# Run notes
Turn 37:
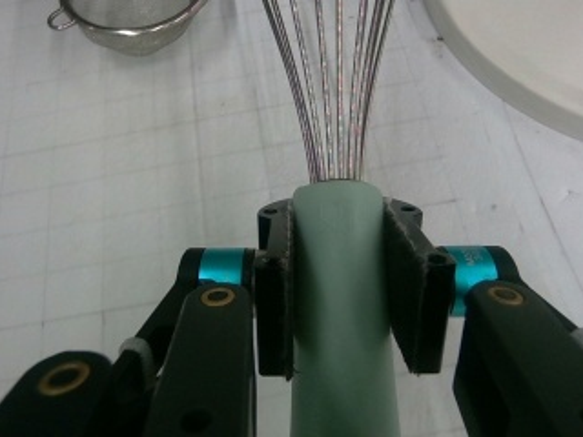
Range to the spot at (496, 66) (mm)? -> 162 mm
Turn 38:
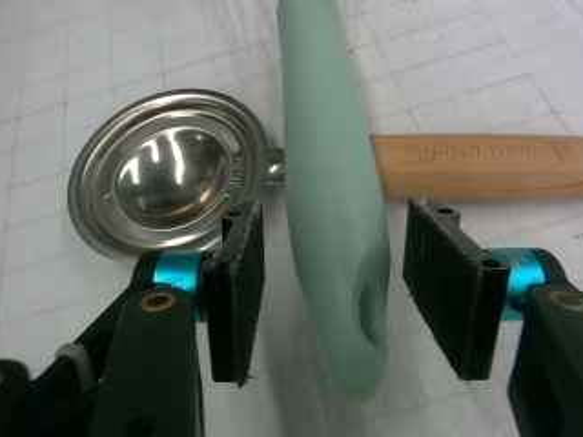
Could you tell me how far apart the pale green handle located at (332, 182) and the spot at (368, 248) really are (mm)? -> 15 mm
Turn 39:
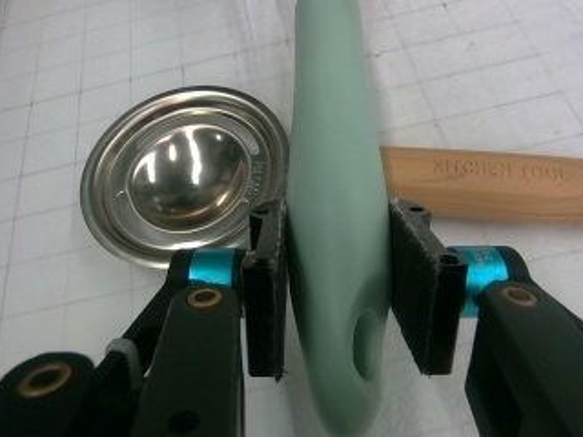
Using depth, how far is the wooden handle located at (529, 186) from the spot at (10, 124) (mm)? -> 207 mm
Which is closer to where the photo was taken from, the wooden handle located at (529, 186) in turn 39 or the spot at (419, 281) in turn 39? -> the spot at (419, 281) in turn 39
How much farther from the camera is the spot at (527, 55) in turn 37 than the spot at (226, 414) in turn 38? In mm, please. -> 45 mm
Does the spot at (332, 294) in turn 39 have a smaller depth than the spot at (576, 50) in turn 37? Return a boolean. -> true
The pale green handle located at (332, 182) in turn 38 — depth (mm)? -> 82 mm
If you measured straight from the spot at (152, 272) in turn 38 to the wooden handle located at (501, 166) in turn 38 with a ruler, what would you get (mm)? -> 102 mm
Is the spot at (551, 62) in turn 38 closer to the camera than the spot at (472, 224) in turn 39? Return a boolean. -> false
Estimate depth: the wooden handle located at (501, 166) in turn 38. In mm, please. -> 117 mm
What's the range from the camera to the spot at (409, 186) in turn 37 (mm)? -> 158 mm
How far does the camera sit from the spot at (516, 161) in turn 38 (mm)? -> 117 mm
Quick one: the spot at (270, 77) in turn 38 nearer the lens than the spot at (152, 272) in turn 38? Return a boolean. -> false
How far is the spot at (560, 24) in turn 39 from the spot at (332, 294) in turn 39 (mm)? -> 159 mm
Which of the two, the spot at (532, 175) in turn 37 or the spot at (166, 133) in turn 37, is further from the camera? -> the spot at (166, 133) in turn 37
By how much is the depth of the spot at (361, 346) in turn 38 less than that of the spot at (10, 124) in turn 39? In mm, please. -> 102 mm
